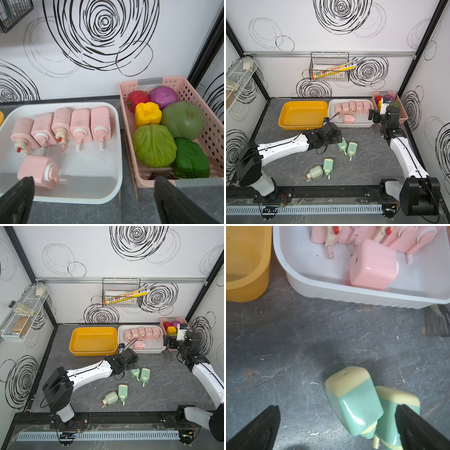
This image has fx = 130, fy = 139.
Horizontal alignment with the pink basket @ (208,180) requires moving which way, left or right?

right

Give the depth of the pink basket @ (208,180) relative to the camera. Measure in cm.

22.0 cm

